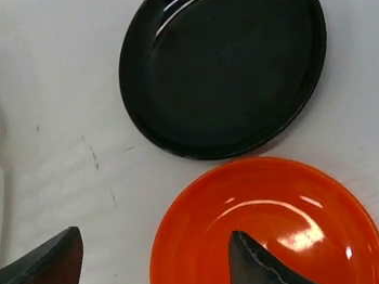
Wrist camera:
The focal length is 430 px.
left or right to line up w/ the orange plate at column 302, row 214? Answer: Right.
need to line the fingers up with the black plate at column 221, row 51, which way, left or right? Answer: Right.
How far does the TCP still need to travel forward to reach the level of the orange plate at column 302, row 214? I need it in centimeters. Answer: 7.8cm.
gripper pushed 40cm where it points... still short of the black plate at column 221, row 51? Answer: No.
